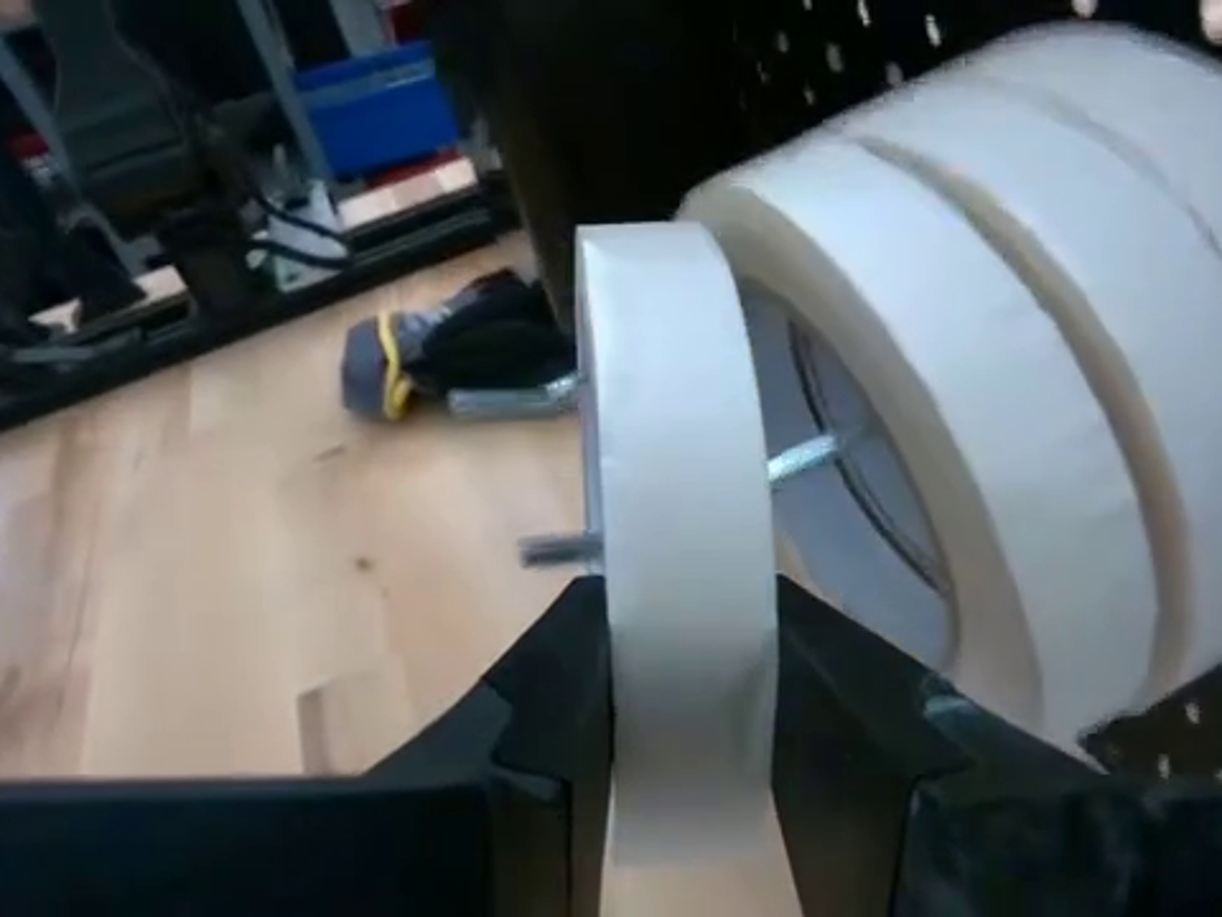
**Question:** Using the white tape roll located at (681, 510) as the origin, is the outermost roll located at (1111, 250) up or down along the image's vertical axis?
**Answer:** up

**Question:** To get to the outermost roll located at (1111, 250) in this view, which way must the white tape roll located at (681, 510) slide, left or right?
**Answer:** right

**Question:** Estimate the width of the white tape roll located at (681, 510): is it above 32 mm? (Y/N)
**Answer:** N

